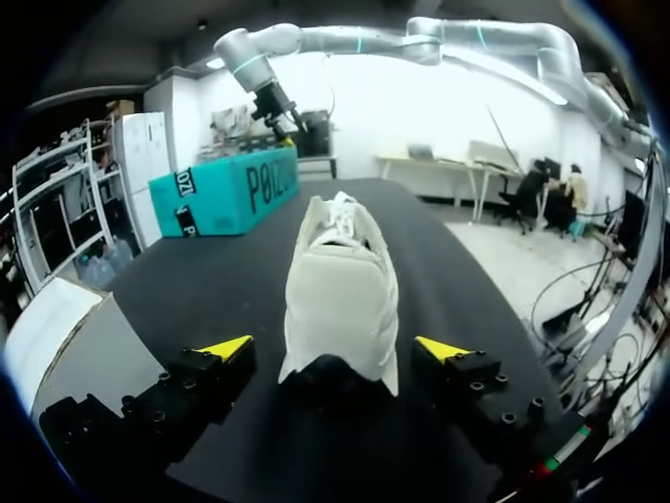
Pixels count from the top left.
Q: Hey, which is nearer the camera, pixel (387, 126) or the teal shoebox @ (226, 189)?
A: teal shoebox @ (226, 189)
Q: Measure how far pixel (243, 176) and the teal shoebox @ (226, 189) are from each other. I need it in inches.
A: 1.8
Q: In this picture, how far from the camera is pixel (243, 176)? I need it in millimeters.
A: 395
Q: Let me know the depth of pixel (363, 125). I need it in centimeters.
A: 258.2
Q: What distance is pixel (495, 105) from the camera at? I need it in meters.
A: 2.137
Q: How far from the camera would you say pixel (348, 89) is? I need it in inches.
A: 92.2
